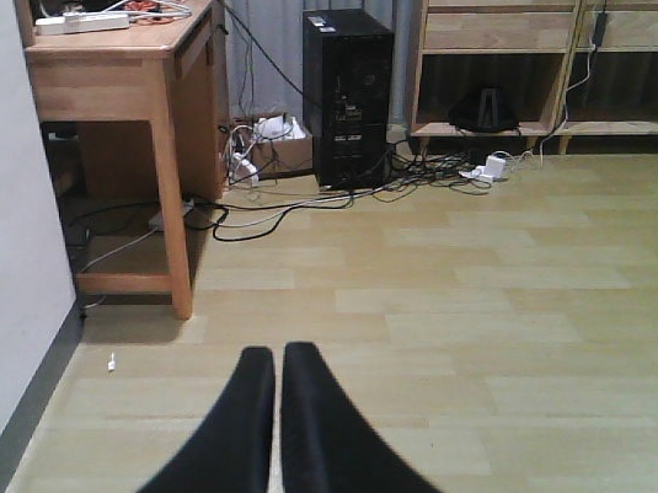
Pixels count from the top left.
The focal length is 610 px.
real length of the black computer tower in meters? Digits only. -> 0.7
